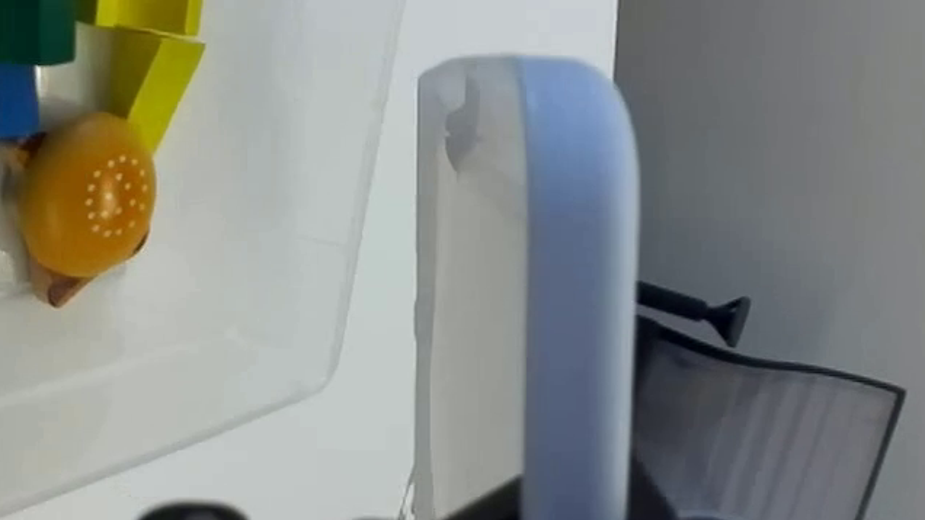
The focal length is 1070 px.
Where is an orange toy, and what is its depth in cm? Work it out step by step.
Location: (89, 175)
Endpoints: (69, 127), (105, 271)
Apparent size = sqrt((105 - 69)^2 + (271 - 127)^2) = 148 px
Actual size: about 6.5 cm
Depth = focal length * actual size / apparent size = 1070 * 6.5 / 148 = 47.0 cm
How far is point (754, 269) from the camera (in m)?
2.882
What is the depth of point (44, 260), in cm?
46.7
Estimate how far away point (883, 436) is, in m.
2.679
